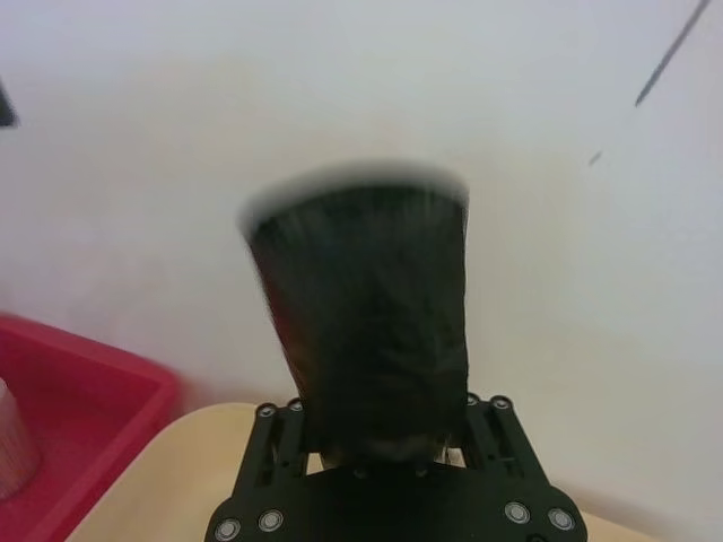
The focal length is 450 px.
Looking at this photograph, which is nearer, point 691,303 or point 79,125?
point 691,303

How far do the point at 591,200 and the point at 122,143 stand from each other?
23.4 centimetres

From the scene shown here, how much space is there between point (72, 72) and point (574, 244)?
10.12 inches

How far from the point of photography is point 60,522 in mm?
234

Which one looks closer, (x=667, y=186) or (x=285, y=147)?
(x=667, y=186)

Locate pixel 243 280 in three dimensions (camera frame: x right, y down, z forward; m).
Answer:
(-0.072, 0.005, 0.265)

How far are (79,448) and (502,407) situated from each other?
1.086 ft

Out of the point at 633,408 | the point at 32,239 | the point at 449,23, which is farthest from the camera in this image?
the point at 32,239

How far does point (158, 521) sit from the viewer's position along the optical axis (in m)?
0.288

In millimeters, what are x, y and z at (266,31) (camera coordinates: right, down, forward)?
(-41, -101, 185)

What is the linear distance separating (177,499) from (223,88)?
0.267 metres

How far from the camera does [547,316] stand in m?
0.215

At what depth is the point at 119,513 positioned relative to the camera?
0.818 ft

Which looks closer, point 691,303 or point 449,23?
point 449,23

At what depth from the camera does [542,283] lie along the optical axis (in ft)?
0.685

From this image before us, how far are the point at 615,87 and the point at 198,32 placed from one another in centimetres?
17.3

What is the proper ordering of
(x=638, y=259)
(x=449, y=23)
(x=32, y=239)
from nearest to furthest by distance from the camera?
(x=449, y=23) < (x=638, y=259) < (x=32, y=239)

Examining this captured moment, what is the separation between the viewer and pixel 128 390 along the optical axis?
32.8 centimetres

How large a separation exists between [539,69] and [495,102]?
0.019 metres

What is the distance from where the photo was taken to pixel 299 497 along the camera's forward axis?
10.4 cm

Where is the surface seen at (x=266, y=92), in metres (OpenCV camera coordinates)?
(-0.044, -0.081, 0.199)

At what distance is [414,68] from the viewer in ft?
0.584

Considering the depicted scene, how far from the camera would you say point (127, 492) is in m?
0.252
